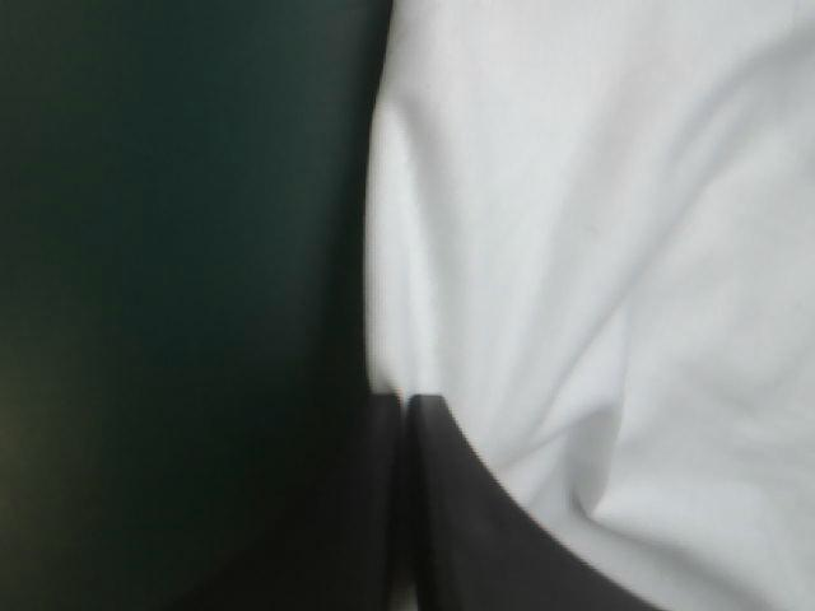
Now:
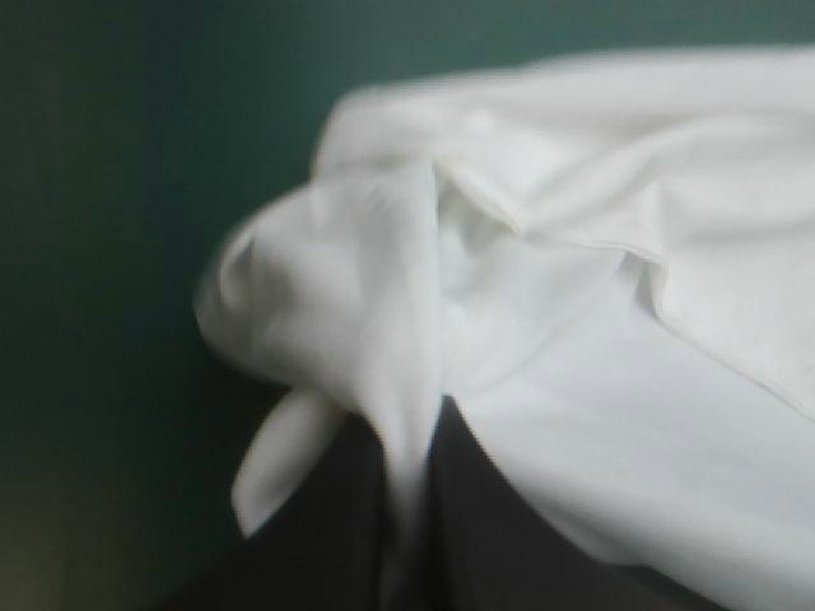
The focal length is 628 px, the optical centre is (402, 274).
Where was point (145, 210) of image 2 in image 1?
out of view
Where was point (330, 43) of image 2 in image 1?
out of view
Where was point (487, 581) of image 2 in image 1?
on the gripper
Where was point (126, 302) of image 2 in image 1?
out of view
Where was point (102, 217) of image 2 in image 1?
out of view
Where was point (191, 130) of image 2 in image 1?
out of view
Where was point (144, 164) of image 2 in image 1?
out of view
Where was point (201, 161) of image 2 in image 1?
out of view
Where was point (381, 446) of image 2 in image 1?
on the gripper
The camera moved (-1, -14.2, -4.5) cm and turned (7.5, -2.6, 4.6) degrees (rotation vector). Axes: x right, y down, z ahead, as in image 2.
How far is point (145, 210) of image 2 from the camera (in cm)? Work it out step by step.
Match in image 1: out of view, so can't triangulate
Depth by eye ≈ 29.2 cm
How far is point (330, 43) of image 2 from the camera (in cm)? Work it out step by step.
Match in image 1: out of view, so can't triangulate
Depth by eye ≈ 32.7 cm
